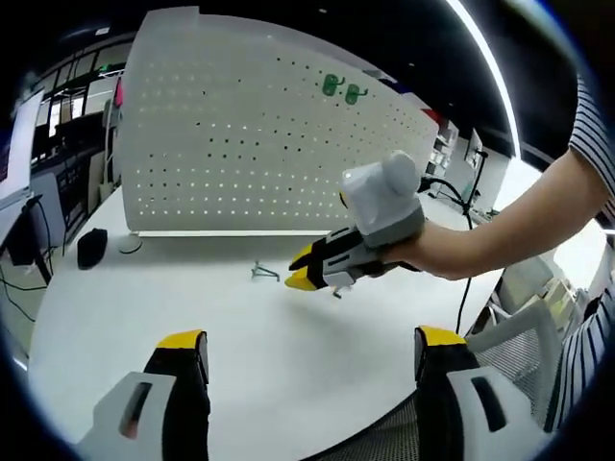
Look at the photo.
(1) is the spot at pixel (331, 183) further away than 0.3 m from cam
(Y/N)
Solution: Y
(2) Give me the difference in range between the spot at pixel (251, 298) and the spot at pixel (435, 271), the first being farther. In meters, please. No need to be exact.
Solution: 0.09
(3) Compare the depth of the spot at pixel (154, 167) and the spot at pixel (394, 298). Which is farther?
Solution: spot at pixel (394, 298)
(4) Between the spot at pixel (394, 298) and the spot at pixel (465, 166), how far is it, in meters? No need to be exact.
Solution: 4.77
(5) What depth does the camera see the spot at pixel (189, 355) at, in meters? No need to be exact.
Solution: 0.07
